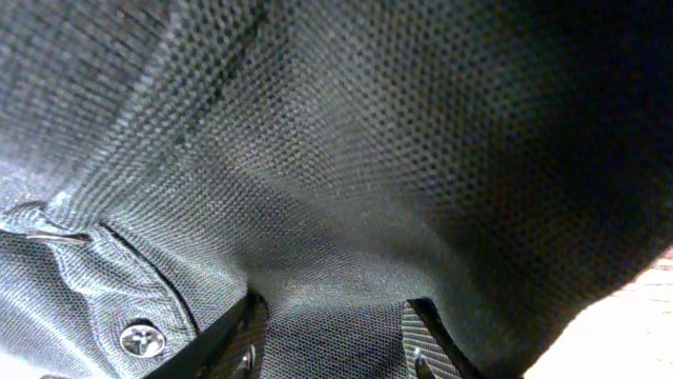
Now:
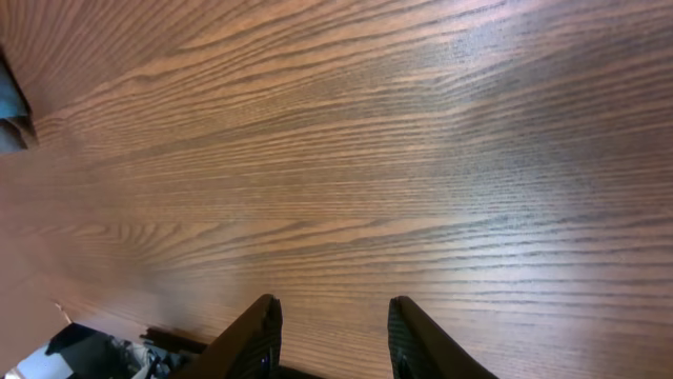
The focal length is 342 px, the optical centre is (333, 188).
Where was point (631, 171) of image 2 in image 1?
out of view
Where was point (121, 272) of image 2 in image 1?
hidden
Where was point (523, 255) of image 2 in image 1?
out of view
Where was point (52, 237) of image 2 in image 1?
out of view
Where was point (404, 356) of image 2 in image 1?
on the gripper
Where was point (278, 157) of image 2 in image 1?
hidden
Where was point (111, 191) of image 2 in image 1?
out of view
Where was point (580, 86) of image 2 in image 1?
out of view
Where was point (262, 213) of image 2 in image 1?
hidden
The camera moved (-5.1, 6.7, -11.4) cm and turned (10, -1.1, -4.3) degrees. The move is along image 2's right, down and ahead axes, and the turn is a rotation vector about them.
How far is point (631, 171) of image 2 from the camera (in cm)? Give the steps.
Same point in image 1: out of view, so can't triangulate
Estimated depth ~ 16.9 cm
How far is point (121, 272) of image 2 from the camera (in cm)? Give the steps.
Same point in image 1: hidden, so can't triangulate
Estimated depth ~ 54.0 cm
